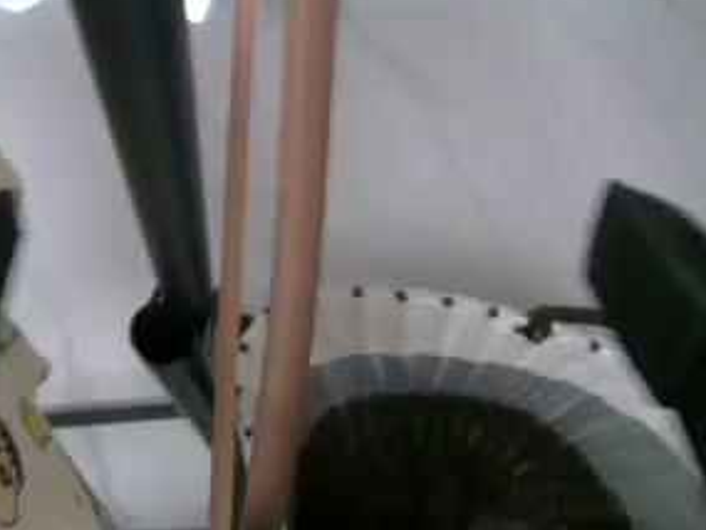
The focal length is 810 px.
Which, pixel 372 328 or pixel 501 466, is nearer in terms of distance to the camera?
pixel 372 328

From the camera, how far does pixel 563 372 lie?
71.2cm

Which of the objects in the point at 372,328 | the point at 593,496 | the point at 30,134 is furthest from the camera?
the point at 30,134

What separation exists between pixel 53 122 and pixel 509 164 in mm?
656

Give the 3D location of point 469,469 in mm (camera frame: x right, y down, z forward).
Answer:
(128, 229, 941)

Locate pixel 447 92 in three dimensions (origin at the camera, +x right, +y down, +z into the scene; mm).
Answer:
(136, -255, 1200)

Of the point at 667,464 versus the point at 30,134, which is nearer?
the point at 667,464

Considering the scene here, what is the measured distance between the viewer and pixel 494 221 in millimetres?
1157

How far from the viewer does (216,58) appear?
1.171 metres

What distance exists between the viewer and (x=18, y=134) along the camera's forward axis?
3.566 feet

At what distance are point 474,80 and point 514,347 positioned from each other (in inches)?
24.97

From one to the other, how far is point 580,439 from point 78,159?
0.732 m

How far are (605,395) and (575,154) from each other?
1.835 feet

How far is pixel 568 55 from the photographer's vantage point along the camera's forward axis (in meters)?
1.252

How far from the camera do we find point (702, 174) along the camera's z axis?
121.7 cm

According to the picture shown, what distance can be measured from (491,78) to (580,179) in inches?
7.75

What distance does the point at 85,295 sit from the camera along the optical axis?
3.386 ft

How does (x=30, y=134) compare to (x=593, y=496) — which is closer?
(x=593, y=496)

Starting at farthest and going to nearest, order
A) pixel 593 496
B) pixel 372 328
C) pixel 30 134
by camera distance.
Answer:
pixel 30 134
pixel 593 496
pixel 372 328

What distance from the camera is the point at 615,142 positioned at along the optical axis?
3.987ft

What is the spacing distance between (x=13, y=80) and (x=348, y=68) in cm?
49.4

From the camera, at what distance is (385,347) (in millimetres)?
730

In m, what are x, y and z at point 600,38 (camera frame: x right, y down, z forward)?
(0.375, -0.349, 1.270)
